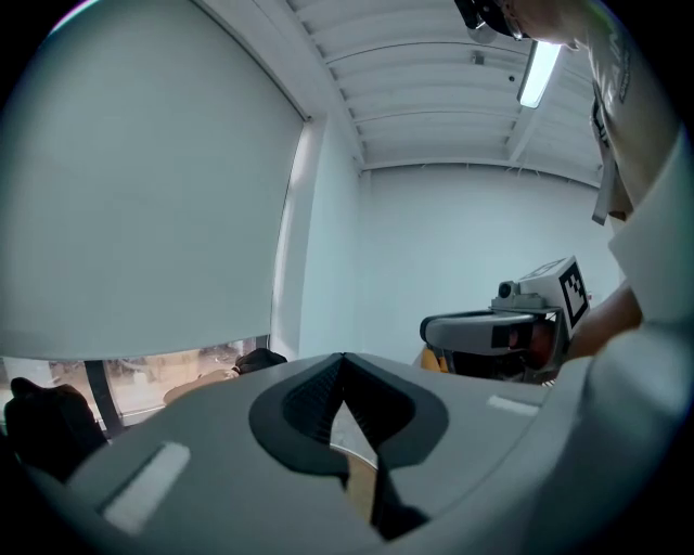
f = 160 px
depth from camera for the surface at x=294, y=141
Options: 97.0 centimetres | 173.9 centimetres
97.0 centimetres
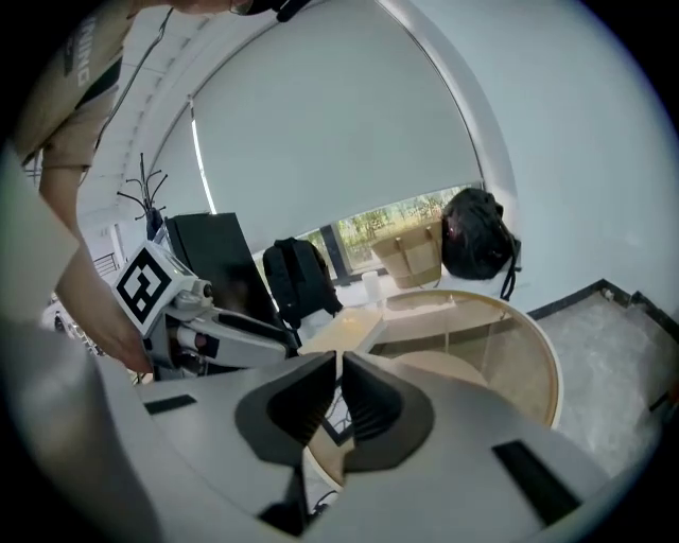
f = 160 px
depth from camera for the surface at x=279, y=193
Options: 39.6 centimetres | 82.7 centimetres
82.7 centimetres
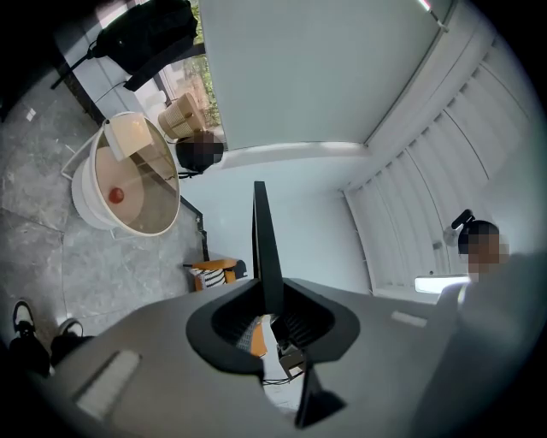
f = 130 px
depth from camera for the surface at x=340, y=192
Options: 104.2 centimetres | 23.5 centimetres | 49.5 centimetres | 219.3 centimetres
219.3 centimetres
